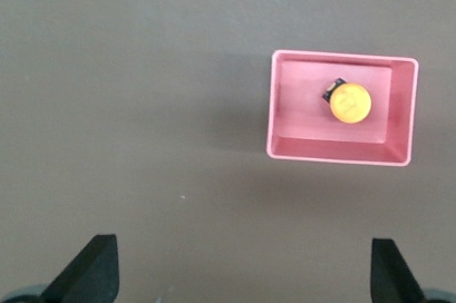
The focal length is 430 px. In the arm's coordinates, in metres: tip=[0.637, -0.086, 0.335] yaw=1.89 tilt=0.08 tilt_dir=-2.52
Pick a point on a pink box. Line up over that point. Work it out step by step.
Pink box: at (304, 132)
Where the gripper would land: (270, 140)
Offset right in the image ≈ 0.038 m
Offset up in the image ≈ -0.001 m
Image right, in the arm's axes = (cos(yaw), sin(yaw)) = (cos(1.89), sin(1.89)) = (-0.314, 0.949)
Image up, in the arm's axes = (-sin(yaw), cos(yaw)) = (-0.949, -0.314)
Move = offset right · image right + offset up · image up = 0.038 · (-0.314, 0.949) + (-0.001) · (-0.949, -0.314) = (-0.011, 0.036) m
New position = tip + move = (0.637, -0.086) + (-0.011, 0.036) = (0.626, -0.050) m
Length of the move = √((-0.011)² + 0.036²) = 0.038 m
Already lined up (within 0.02 m)? 0.038 ≥ 0.02, so no
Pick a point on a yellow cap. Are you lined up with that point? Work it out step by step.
Yellow cap: at (349, 101)
Where the gripper would land: (270, 140)
Offset right in the image ≈ 0.076 m
Offset up in the image ≈ 0.039 m
Image right, in the arm's axes = (cos(yaw), sin(yaw)) = (cos(1.89), sin(1.89)) = (-0.314, 0.949)
Image up, in the arm's axes = (-sin(yaw), cos(yaw)) = (-0.949, -0.314)
Move = offset right · image right + offset up · image up = 0.076 · (-0.314, 0.949) + 0.039 · (-0.949, -0.314) = (-0.061, 0.060) m
New position = tip + move = (0.637, -0.086) + (-0.061, 0.060) = (0.576, -0.026) m
Length of the move = √((-0.061)² + 0.060²) = 0.086 m
Lined up (within 0.02 m)? 0.086 ≥ 0.02, so no
